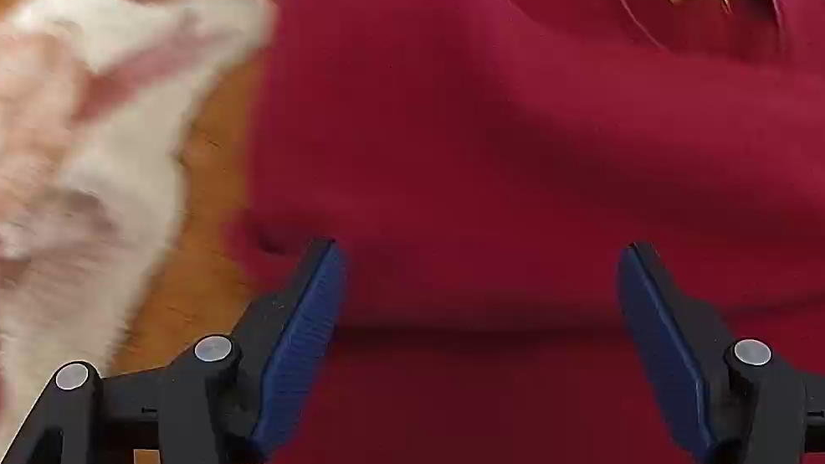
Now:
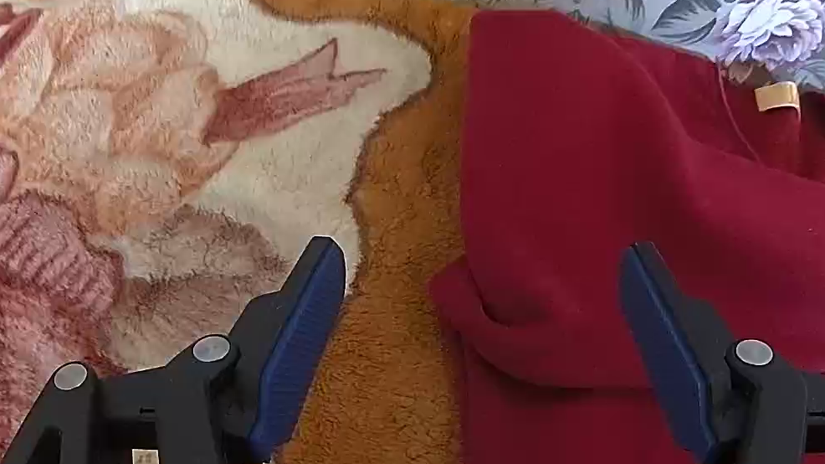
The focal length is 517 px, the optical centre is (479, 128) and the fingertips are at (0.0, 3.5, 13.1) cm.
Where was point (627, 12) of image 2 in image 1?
out of view
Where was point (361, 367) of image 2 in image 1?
[174, 321]
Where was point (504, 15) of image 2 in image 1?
out of view
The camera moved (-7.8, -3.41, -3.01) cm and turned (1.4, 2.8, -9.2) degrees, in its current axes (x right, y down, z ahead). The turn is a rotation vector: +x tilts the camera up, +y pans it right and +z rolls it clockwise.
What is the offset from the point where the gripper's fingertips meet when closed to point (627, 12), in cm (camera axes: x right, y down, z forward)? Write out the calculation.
Same point in image 1: out of view, so can't triangulate
Estimated depth ~ 29.5 cm
Right of the camera ~ 8.8 cm
Down from the camera ~ -6.9 cm
Offset = (right, down, depth) - fingertips = (8.8, -6.9, 29.5) - (0.0, 3.5, 13.1) = (8.8, -10.4, 16.4) cm
Between the fingers? no
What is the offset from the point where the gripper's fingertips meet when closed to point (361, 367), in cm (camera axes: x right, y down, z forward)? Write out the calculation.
Same point in image 1: (174, 321)
Lens distortion: too large to triangulate
Estimated depth ~ 16.9 cm
Right of the camera ~ -4.3 cm
Down from the camera ~ 8.6 cm
Offset = (right, down, depth) - fingertips = (-4.3, 8.6, 16.9) - (0.0, 3.5, 13.1) = (-4.3, 5.1, 3.8) cm
Between the fingers? no
